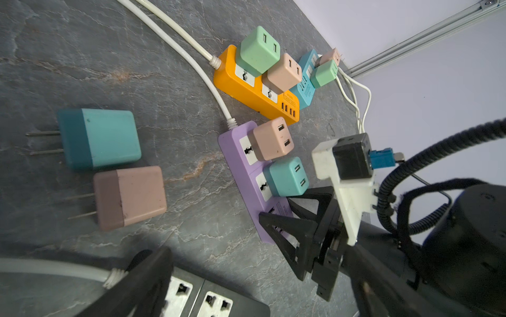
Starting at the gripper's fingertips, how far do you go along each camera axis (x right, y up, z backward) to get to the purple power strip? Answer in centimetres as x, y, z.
(-1.3, 3.1, -12.6)
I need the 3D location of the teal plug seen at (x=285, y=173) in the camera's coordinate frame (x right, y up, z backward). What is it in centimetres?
(3.5, -2.0, -21.2)
